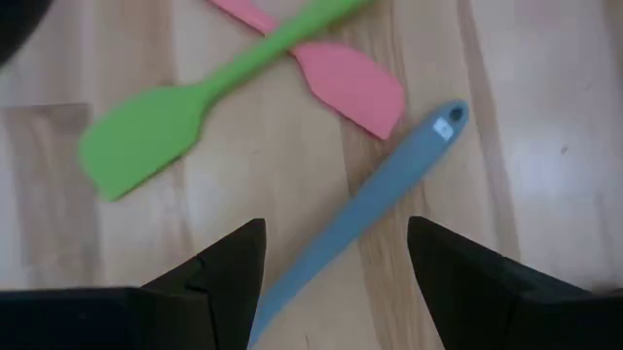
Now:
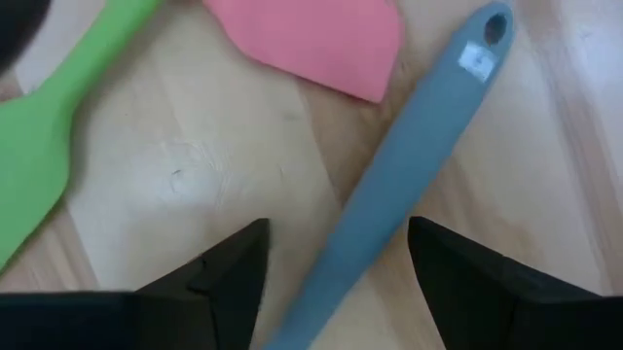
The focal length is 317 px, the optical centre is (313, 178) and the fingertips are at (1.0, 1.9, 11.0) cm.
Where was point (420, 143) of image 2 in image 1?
[404, 167]
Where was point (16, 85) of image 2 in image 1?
[177, 78]
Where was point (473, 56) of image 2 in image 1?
[441, 126]
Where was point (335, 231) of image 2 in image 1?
[340, 211]
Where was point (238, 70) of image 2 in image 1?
[307, 102]
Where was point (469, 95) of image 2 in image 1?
[436, 147]
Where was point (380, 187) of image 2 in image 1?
[376, 187]
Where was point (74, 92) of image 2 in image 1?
[212, 93]
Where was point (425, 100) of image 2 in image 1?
[412, 143]
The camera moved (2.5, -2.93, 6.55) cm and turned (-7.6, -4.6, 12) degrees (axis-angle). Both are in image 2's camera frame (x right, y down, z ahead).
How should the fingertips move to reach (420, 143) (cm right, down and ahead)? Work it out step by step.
Same point in image 1: (404, 167)
Lens distortion: small
With the camera's turn undone = (404, 167) rotated by (7.6, 4.6, -12) degrees = (425, 101)
Shift in y = 101 - 143 = -42 px
Pixels from centre = 101 - 178 = -77 px
Depth = (focal length * move down - pixels from centre * move ahead) / shift = (317 * (-2.93) - (-77) * 6.55) / (-42) = (-928.81 - (-504.35)) / (-42) = -424.46 / (-42) = 10.1 cm
Right of the camera = (x - centre x) * depth / focal length = (420 - 313) * 10.1 / 317 = 3.4 cm
Down from the camera = (y - centre y) * depth / focal length = (143 - 178) * 10.1 / 317 = -1.1 cm
Offset = (right, down, depth) - fingertips = (3.4, -1.1, 10.1) - (1.0, 1.9, 11.0) = (2.4, -3.0, -0.9) cm
Would closing now pinch that exact spot? no
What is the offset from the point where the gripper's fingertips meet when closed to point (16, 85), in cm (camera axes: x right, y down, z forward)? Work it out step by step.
Same point in image 1: (177, 78)
Lens distortion: small
With the camera's turn undone = (177, 78) rotated by (7.6, 4.6, -12) degrees = (179, 63)
Shift in x = 179 - 16 = 163 px
Pixels from centre = 179 - 313 = -134 px
Depth = (focal length * move right - pixels from centre * move ahead) / shift = (317 * 2.5 - (-134) * 6.55) / 163 = (792.5 - (-877.7)) / 163 = 1670.2 / 163 = 10.2 cm
Right of the camera = (x - centre x) * depth / focal length = (16 - 313) * 10.2 / 317 = -9.6 cm
Down from the camera = (y - centre y) * depth / focal length = (85 - 178) * 10.2 / 317 = -3.0 cm
Offset = (right, down, depth) - fingertips = (-9.6, -3.0, 10.2) - (1.0, 1.9, 11.0) = (-10.6, -4.9, -0.8) cm
Would closing now pinch that exact spot? no
